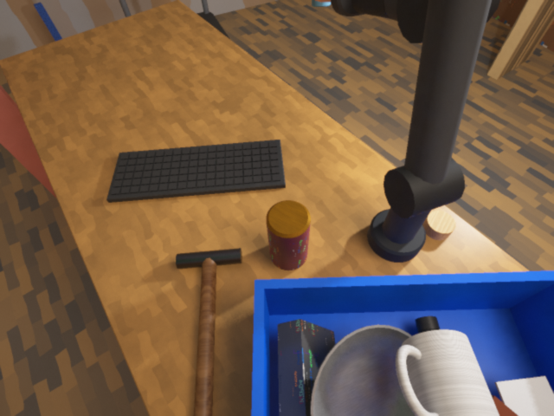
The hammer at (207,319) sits 48.8 centimetres from the camera.
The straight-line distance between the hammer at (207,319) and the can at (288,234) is 18.2 centimetres.
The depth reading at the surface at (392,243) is 53.8 centimetres.
